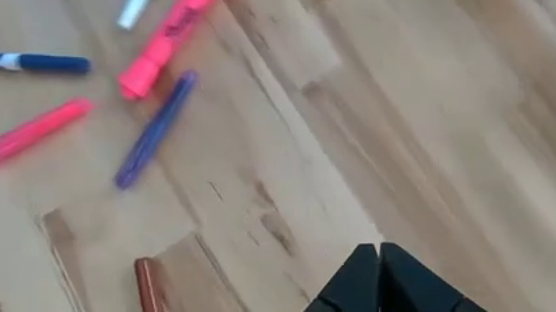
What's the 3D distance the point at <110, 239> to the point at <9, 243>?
6.7 cm
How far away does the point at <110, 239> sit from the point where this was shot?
27.9 cm
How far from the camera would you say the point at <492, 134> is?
24.9 cm
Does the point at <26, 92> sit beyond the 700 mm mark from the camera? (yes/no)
No
